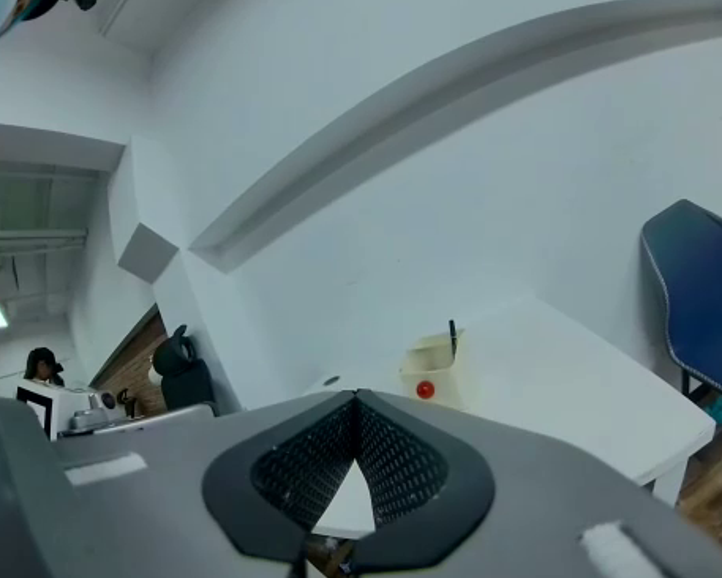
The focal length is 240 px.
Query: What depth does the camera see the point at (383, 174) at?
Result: 72.5 cm
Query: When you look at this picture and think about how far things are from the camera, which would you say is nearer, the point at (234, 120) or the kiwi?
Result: not in this picture
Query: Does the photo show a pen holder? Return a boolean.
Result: true
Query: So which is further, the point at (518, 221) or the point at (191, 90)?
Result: the point at (191, 90)
